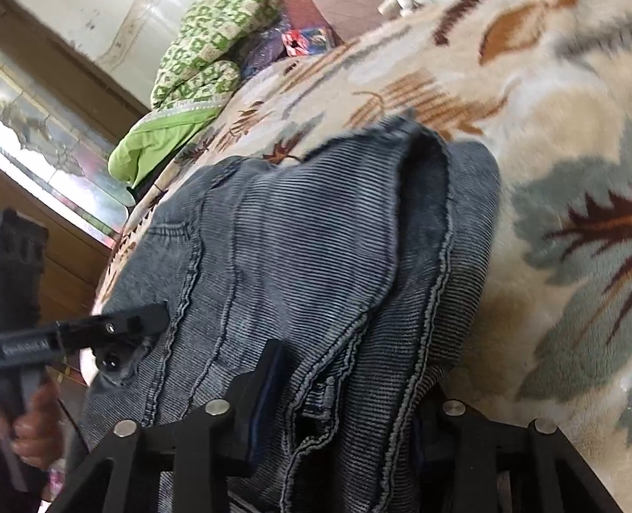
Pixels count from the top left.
ok so point (577, 269) and point (471, 424), which one is further away from the camera in this shot point (577, 269)
Estimate depth: point (419, 269). [mm] Digits only. 92
Would you say point (344, 152) lies more than 200 millimeters from where the camera is? no
Range to point (270, 416) (mm)? Digits only. 82
What's the range from the camera to point (260, 24) (mm)? Digits only. 593
What distance separates point (492, 275) from the camera (mm)? Digits only. 107
If you measured straight from point (471, 424) to point (492, 275) with a ruler, what would you get (mm)? Digits only. 63
Say how far point (344, 152) is from point (577, 269). [mm] Digits only. 96
